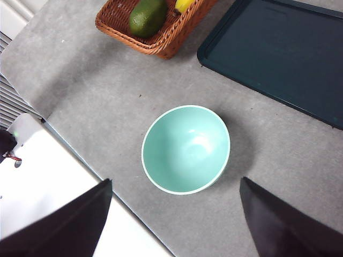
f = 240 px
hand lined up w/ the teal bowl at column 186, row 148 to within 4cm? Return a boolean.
False
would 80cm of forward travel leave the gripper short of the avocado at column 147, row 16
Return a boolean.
False
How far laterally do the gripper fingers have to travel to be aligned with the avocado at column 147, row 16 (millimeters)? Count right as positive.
-50
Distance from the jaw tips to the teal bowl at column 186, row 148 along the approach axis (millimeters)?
228
